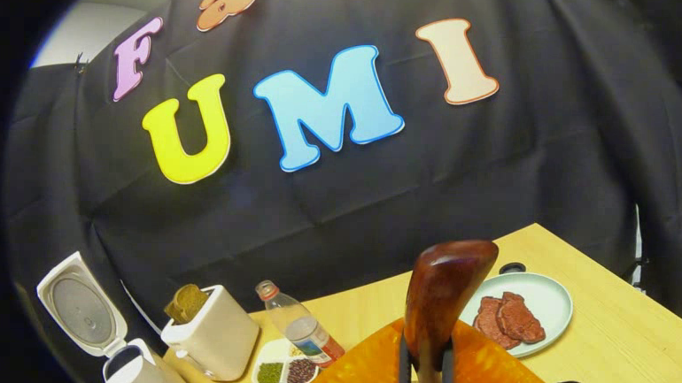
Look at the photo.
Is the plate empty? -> No, there are brown pieces that look like meat on it.
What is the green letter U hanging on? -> The letter U is actually yellow, and it is on a black cloth backdrop.
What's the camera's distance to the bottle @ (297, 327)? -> 0.373 meters
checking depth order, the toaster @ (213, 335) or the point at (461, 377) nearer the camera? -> the point at (461, 377)
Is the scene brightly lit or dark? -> Brightly lit
